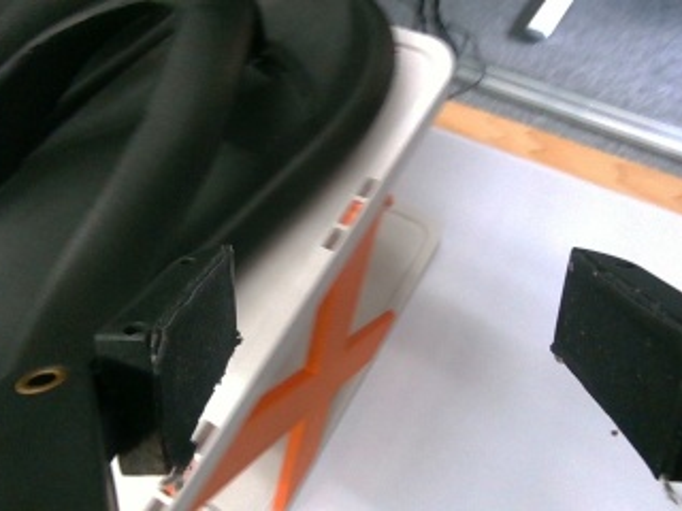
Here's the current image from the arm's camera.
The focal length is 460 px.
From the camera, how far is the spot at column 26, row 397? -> 2.4 inches
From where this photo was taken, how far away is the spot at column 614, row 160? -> 14.9 inches
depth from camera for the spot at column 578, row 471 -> 11.0 inches
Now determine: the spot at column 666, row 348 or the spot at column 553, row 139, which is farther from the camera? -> the spot at column 553, row 139
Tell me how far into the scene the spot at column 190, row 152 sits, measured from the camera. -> 6.1 inches
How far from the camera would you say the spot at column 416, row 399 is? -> 12.3 inches
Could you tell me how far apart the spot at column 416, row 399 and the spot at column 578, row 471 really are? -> 4.2 inches
